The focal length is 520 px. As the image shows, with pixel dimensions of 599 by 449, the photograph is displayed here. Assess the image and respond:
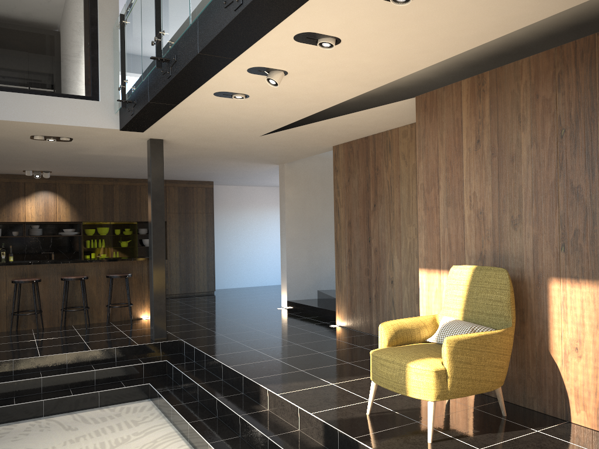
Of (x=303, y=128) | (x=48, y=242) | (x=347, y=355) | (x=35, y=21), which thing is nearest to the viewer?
(x=347, y=355)

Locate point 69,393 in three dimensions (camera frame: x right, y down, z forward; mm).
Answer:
(-2582, 1818, 5833)

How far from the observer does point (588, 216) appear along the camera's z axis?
3552 mm

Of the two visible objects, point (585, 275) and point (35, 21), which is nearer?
point (585, 275)

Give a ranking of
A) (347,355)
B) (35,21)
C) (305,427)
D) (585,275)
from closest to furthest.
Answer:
(585,275)
(305,427)
(347,355)
(35,21)

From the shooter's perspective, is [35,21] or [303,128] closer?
[303,128]

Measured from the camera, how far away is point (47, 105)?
5914 mm

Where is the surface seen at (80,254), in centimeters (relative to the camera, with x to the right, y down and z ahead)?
(-495, 51, 1172)

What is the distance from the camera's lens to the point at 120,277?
322 inches

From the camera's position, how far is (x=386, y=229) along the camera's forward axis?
6726 mm

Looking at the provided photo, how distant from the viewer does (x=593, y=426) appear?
11.6ft

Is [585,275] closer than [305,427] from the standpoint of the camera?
Yes

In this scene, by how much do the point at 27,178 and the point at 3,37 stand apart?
19.7m

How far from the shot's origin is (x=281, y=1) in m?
2.90

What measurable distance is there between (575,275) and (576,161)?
2.63 ft

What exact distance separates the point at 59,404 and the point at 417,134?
4.77 meters

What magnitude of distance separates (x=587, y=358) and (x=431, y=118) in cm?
243

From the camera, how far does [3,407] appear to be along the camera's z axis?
17.8 ft

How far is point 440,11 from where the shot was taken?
10.2ft

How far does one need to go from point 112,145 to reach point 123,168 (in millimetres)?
2547

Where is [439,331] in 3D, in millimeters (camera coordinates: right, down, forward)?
(1086, 777, 4022)

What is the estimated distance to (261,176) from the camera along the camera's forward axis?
11.6 meters

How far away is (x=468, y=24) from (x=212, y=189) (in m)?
9.67
